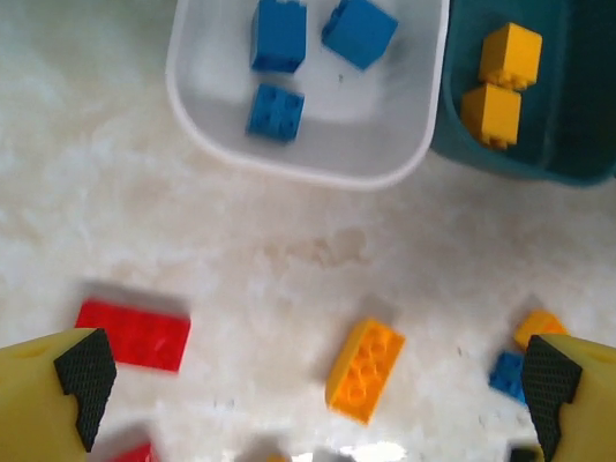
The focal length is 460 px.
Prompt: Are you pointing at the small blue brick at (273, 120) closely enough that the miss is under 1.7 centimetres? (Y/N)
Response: N

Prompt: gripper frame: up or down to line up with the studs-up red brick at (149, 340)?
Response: Move down.

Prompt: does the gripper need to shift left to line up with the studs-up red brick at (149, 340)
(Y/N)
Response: Y

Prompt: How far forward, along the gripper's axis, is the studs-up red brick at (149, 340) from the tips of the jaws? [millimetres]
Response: It's 131 millimetres.

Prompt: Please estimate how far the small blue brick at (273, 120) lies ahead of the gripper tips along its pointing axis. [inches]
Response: The small blue brick at (273, 120): 8.6 inches.

